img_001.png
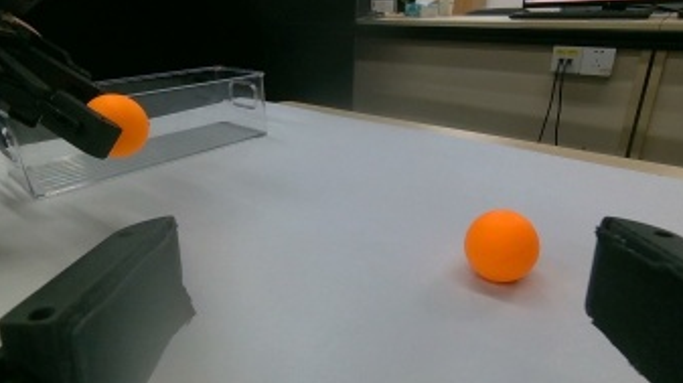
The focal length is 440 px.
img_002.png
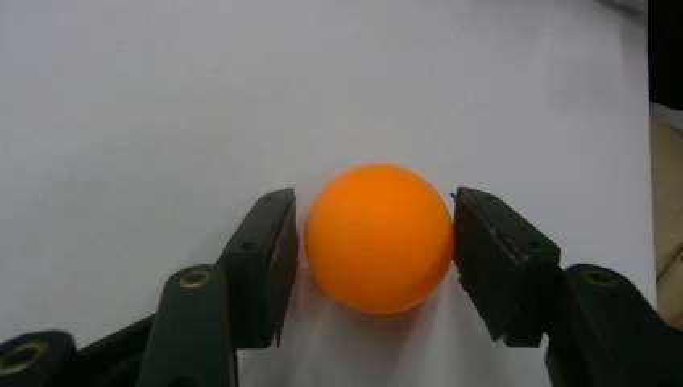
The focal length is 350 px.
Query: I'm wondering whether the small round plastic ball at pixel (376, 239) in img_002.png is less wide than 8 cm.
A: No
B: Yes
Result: B
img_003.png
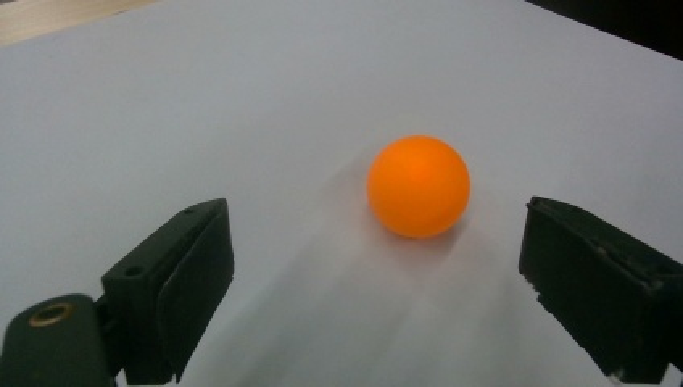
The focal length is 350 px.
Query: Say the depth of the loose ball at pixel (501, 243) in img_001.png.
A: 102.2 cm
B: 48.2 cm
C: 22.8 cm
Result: C
